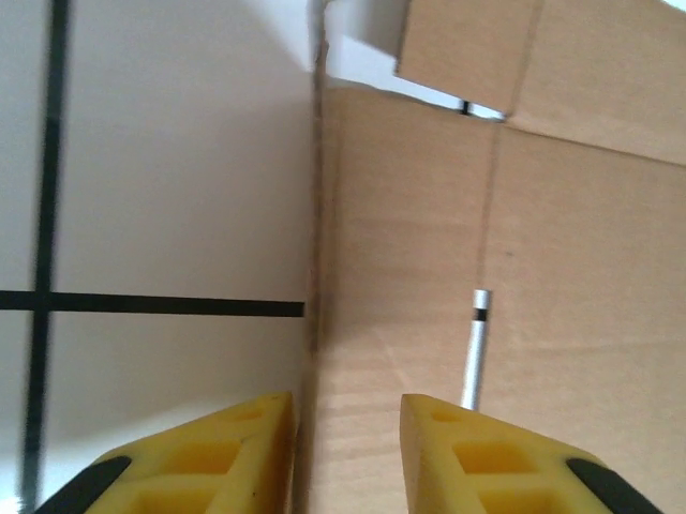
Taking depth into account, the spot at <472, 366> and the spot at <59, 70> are 13.3 cm apart.
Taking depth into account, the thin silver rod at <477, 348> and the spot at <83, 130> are 12.2 cm apart.
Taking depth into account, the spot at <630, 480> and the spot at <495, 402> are 9.3 cm apart.
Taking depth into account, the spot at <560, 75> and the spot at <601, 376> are 11.3 cm apart.
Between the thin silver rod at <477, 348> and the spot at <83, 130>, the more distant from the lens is the thin silver rod at <477, 348>.
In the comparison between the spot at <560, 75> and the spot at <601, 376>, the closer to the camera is the spot at <560, 75>.
